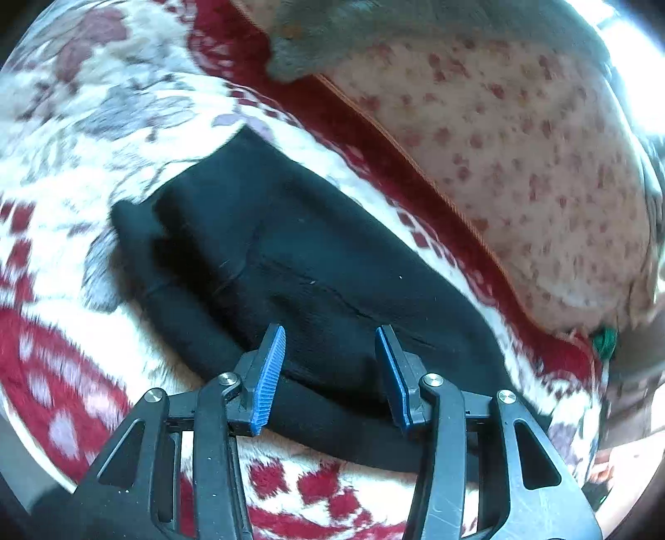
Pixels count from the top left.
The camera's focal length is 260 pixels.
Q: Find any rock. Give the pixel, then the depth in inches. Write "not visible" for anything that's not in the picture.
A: not visible
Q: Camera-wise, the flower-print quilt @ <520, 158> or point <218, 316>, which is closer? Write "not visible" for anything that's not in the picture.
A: point <218, 316>
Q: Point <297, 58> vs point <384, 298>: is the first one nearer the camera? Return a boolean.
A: false
